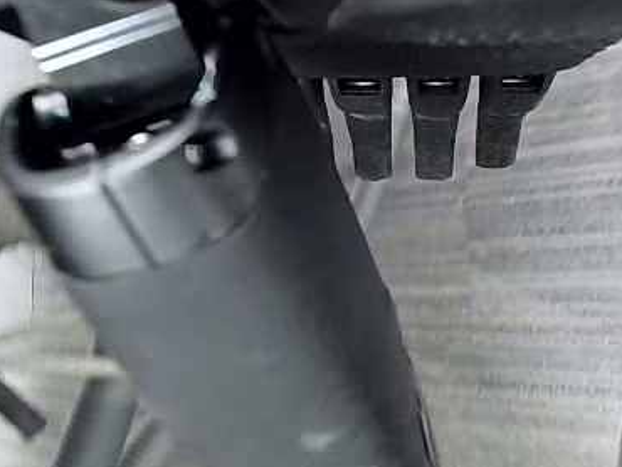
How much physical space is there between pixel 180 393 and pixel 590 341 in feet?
2.020

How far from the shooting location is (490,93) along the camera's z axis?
12.5cm

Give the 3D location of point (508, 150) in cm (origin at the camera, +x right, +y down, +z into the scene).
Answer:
(6.2, -2.7, 15.3)

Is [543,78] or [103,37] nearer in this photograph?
[103,37]

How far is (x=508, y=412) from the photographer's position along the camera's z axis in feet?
2.038

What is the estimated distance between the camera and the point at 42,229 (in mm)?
55

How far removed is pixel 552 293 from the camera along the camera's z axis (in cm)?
59.3

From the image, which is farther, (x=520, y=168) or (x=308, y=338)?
(x=520, y=168)

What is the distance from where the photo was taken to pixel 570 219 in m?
0.582

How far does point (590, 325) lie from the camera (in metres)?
0.563

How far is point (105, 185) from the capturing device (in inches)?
1.96

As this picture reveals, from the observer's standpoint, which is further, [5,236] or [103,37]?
[5,236]

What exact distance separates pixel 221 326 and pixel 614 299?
613mm

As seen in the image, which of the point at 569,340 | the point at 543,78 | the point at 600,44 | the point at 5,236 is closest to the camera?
the point at 600,44

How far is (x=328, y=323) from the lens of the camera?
0.063m

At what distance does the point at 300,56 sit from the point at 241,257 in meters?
0.041

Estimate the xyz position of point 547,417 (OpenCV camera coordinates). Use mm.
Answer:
(288, 227, 591)

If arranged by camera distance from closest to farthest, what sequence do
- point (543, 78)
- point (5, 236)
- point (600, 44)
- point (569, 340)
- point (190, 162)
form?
1. point (190, 162)
2. point (600, 44)
3. point (543, 78)
4. point (5, 236)
5. point (569, 340)

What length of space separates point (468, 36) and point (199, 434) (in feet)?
0.200

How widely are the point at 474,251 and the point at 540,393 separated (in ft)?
0.646

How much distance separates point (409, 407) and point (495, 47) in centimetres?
6.1

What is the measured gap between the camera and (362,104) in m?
0.131

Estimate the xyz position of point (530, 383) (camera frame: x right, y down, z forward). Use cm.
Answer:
(27.3, 19.0, 60.5)
